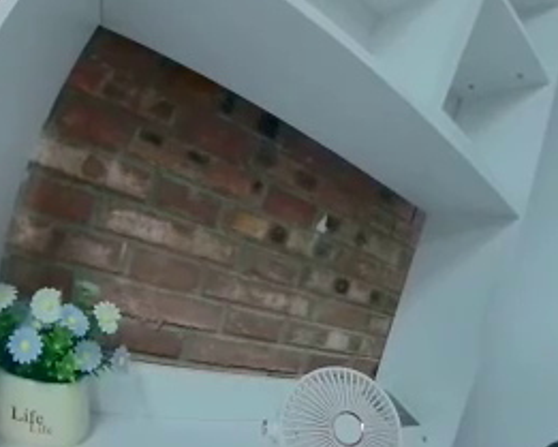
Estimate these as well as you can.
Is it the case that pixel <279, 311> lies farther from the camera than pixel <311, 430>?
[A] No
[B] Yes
[B] Yes
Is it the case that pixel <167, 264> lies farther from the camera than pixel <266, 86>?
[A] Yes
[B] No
[A] Yes
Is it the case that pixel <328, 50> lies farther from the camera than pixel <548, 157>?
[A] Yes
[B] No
[B] No
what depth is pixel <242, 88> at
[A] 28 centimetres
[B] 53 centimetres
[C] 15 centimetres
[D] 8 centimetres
[B] 53 centimetres
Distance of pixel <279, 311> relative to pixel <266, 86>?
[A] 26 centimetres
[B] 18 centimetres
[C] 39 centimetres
[C] 39 centimetres
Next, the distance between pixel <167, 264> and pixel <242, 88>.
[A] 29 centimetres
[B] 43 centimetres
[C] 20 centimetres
[A] 29 centimetres
